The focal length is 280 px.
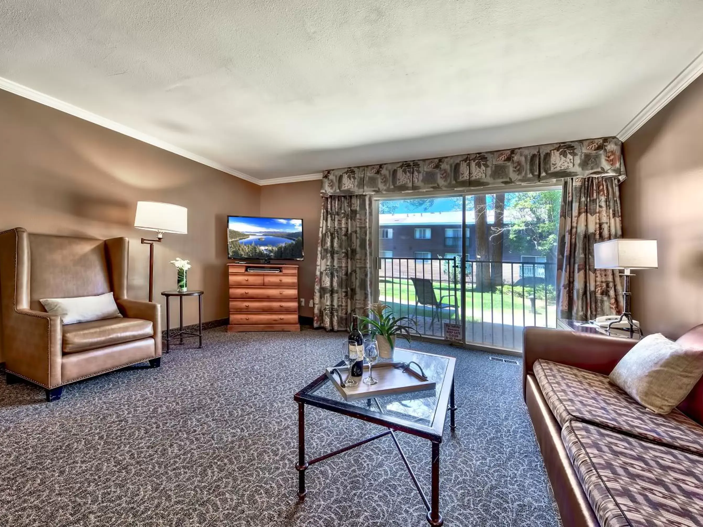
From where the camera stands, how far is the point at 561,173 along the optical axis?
2.98 meters

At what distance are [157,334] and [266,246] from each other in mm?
1858

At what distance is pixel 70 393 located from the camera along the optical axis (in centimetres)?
214

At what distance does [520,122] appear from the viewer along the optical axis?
8.67ft

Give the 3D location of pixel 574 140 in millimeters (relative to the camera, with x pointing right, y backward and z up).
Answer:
(2336, -2963, 1294)

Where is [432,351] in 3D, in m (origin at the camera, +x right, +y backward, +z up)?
(0.93, -3.27, -1.01)

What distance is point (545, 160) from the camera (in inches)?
120

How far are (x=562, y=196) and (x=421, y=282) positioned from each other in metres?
1.85

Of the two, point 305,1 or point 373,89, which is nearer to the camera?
point 305,1

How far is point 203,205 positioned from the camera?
154 inches

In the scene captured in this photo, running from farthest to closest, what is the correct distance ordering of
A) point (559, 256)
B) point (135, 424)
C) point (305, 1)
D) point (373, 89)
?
point (559, 256), point (373, 89), point (135, 424), point (305, 1)

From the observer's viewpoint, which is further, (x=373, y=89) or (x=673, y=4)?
(x=373, y=89)

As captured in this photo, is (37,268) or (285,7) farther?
(37,268)

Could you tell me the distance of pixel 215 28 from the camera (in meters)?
1.65

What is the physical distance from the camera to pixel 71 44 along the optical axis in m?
1.78

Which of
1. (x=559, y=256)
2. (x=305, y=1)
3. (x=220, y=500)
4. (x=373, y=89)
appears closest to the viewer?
(x=220, y=500)

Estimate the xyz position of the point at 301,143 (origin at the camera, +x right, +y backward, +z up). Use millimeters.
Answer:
(-573, -3236, 1368)

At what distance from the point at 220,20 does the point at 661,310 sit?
3.66m

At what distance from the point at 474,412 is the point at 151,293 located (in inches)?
129

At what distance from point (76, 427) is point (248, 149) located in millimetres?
2963

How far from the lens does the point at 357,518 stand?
1.16 m

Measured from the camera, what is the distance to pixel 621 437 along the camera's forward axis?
1.09m

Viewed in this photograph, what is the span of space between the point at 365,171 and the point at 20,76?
323cm
